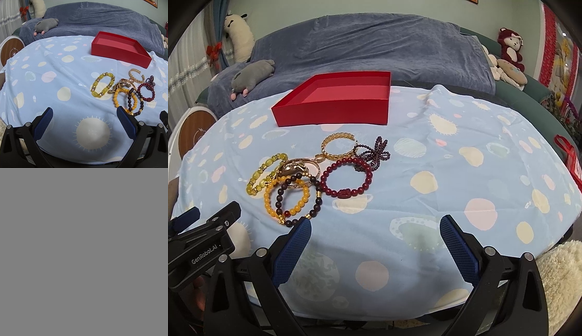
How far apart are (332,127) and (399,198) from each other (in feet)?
0.62

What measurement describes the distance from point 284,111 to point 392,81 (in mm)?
378

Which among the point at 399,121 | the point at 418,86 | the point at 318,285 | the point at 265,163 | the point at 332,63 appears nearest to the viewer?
the point at 318,285

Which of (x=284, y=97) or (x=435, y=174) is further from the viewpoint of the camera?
(x=284, y=97)

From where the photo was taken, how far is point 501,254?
12.3 cm

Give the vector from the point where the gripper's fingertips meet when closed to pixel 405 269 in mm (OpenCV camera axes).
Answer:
(25, 50, -2)

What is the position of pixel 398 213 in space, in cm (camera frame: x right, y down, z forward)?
(2.4, 4.2, 16.7)

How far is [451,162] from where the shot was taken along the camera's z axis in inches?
8.55

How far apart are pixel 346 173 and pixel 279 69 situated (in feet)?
4.88

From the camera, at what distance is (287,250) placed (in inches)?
2.91

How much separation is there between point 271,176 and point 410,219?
198mm

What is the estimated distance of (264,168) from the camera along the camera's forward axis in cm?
21.6

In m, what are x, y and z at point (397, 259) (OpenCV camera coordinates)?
(0.020, 0.080, 0.134)

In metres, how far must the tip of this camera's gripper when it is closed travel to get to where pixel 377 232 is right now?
0.03

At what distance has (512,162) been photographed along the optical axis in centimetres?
22.0

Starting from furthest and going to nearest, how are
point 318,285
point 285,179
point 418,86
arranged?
point 418,86, point 285,179, point 318,285

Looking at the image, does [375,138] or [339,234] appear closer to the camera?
[339,234]

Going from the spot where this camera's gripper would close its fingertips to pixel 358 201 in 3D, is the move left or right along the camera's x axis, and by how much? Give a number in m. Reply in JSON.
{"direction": "left", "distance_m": 0.021}

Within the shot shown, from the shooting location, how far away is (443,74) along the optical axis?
2.757ft

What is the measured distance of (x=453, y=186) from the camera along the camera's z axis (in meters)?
0.19

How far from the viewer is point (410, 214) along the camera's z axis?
0.17 m

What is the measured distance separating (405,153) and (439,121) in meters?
0.13

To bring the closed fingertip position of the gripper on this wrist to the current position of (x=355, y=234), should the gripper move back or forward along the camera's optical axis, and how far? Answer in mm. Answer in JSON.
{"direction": "forward", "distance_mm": 22}

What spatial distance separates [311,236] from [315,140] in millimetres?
168

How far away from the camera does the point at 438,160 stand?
0.22 meters

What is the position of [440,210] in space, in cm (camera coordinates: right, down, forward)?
(7.2, 4.1, 16.6)

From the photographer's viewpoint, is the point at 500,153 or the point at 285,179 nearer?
the point at 285,179
